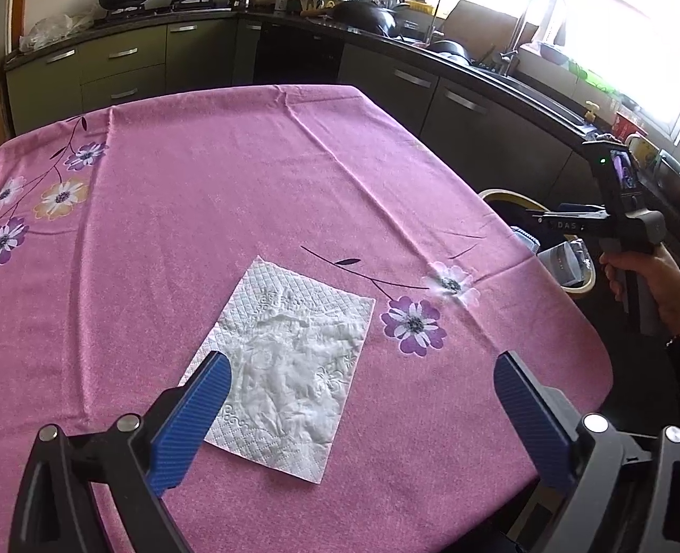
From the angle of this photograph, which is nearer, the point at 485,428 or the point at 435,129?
the point at 485,428

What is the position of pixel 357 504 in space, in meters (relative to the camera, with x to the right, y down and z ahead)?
(0.007, 0.116, 0.137)

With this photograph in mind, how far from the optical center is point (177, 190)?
0.275 meters

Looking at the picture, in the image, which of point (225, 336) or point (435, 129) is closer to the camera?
point (225, 336)

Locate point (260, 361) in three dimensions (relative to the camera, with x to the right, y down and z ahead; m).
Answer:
(-0.046, 0.049, 0.182)

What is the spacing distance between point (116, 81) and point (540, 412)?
1.818 m

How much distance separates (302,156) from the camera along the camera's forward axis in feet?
1.148

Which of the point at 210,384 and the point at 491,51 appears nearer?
the point at 210,384

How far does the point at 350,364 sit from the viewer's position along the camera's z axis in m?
0.192

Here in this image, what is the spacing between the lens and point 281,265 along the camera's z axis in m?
0.237

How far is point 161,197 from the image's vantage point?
0.264 meters

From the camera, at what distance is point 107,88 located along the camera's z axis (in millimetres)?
1085

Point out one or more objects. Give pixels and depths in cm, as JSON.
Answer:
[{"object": "pink tabletop", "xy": [204, 192], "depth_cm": 27.9}, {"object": "white napkin", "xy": [287, 368], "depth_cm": 18.2}]

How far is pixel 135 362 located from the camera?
0.163 meters

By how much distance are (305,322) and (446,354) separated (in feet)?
0.317

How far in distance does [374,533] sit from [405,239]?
0.752 feet

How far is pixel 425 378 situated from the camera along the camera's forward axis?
7.67 inches

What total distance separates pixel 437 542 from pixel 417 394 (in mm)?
92
